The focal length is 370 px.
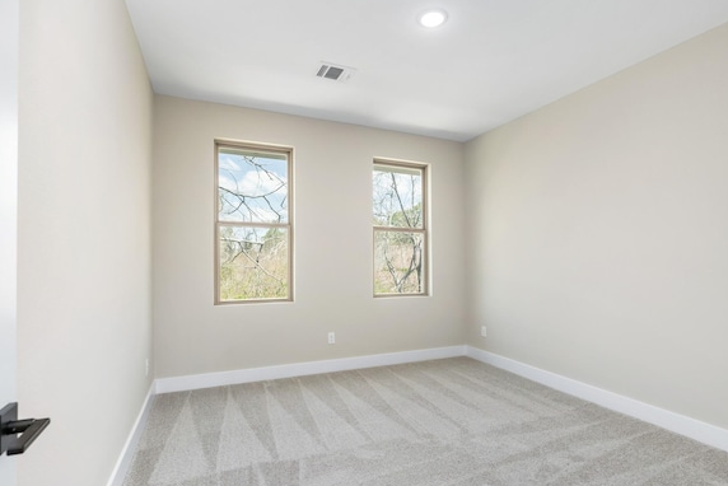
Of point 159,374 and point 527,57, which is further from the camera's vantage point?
point 159,374

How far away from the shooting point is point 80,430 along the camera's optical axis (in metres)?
1.40

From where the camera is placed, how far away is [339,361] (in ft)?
12.9

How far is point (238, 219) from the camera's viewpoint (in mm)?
3733

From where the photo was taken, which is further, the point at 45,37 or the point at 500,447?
the point at 500,447

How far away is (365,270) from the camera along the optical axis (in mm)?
4137

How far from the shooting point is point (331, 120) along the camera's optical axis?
13.2 ft

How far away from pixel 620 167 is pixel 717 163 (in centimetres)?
61

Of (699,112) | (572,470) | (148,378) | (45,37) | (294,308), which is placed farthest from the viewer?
(294,308)

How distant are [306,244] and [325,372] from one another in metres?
1.36

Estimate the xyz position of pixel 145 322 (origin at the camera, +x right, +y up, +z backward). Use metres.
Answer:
(-1.72, -0.63, -2.89)

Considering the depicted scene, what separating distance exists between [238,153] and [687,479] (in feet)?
13.8

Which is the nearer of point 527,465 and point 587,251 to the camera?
point 527,465

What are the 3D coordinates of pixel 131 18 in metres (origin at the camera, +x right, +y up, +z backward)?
(-1.45, 1.40, -2.35)

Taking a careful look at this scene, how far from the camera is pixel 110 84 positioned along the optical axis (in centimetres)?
186

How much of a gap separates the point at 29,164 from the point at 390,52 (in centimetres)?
235

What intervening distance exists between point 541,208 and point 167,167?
358 cm

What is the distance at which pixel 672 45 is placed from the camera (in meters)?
2.60

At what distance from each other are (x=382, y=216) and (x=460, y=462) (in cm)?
278

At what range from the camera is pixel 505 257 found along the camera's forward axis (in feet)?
13.4

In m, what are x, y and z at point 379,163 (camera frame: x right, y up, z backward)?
(0.19, 0.94, -4.41)

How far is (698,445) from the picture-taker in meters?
2.33

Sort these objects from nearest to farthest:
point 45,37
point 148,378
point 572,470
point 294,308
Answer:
point 45,37, point 572,470, point 148,378, point 294,308
